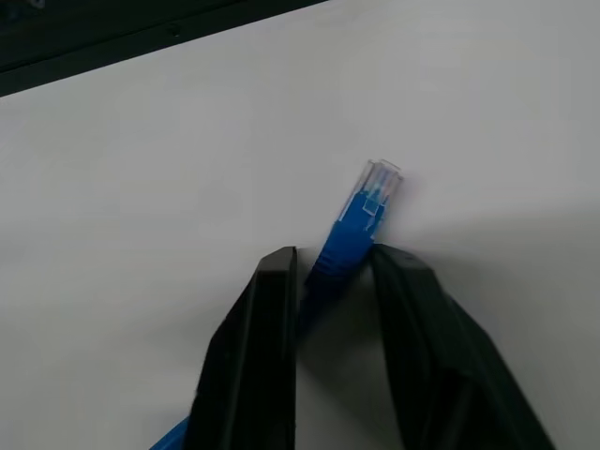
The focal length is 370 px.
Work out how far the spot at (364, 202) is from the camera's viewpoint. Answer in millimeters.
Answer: about 106 mm
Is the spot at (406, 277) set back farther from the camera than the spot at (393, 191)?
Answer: no
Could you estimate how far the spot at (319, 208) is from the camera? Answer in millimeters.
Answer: about 115 mm
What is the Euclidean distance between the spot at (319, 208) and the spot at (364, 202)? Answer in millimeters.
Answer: about 15 mm
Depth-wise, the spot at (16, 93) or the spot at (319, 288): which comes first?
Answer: the spot at (319, 288)
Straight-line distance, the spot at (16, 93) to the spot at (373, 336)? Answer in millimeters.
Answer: about 184 mm
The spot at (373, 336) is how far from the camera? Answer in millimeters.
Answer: about 96 mm
